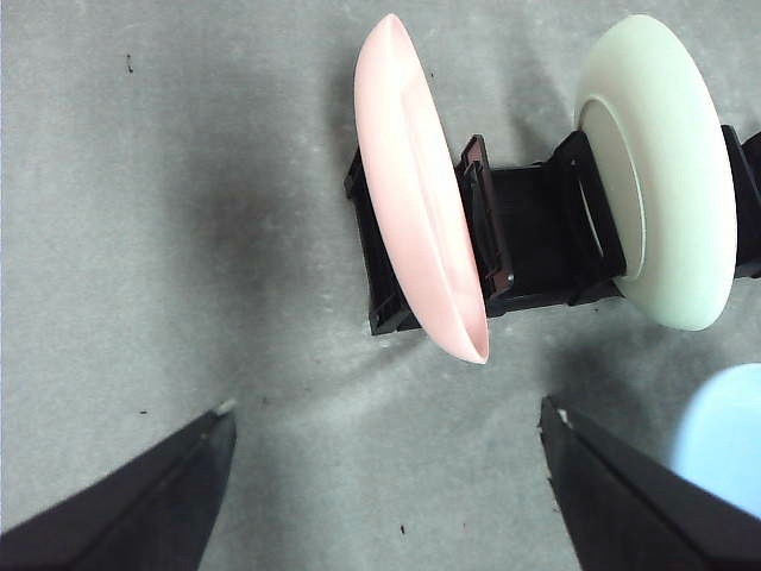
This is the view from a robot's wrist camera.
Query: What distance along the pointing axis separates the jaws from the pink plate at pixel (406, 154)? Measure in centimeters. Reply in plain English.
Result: Along the gripper's pointing direction, the pink plate at pixel (406, 154) lies ahead of the fingertips by 13cm.
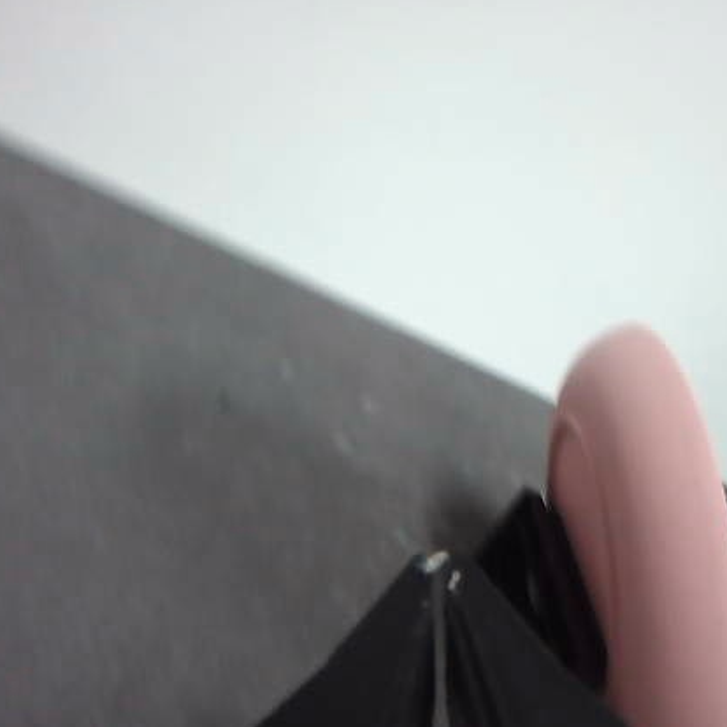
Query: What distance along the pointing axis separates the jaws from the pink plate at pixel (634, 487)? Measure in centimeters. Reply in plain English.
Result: Along the gripper's pointing direction, the pink plate at pixel (634, 487) lies ahead of the fingertips by 14cm.
